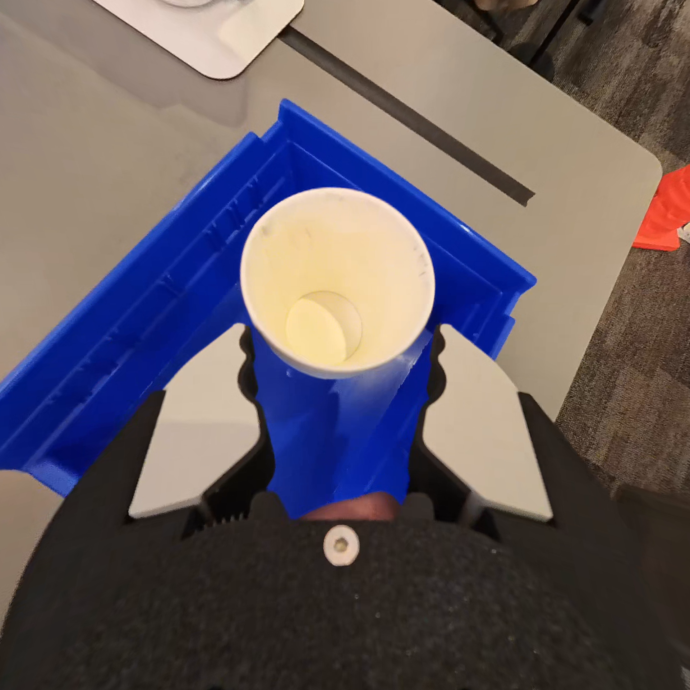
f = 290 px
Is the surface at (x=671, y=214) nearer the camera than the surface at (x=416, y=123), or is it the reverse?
the surface at (x=416, y=123)

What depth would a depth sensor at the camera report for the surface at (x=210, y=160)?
roughly 289 millimetres

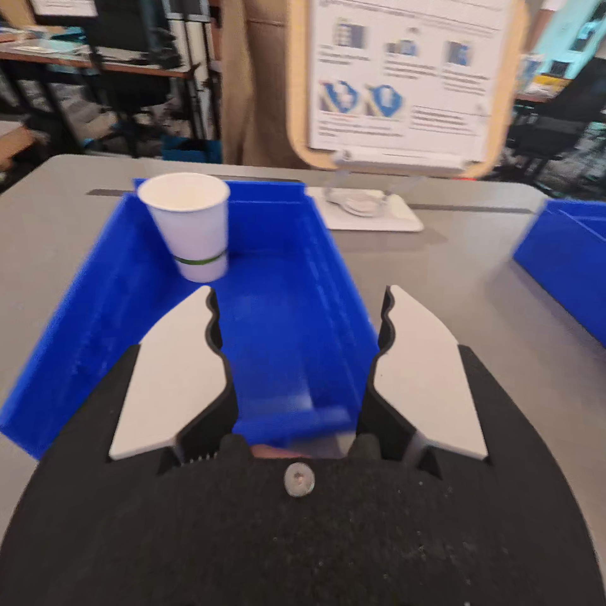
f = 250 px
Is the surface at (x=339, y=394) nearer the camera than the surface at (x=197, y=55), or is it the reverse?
the surface at (x=339, y=394)

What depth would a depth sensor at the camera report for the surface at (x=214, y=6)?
roughly 1510 millimetres

